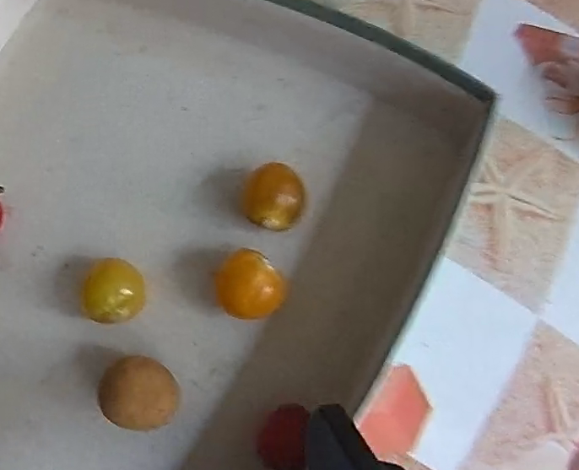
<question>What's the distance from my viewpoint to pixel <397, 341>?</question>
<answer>About 136 mm.</answer>
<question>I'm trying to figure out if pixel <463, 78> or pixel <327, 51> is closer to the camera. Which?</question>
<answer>Pixel <463, 78>.</answer>
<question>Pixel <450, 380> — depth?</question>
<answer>About 168 mm.</answer>
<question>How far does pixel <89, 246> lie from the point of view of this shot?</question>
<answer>About 178 mm.</answer>
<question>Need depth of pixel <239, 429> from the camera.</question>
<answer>About 162 mm.</answer>
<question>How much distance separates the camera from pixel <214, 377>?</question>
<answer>About 166 mm.</answer>
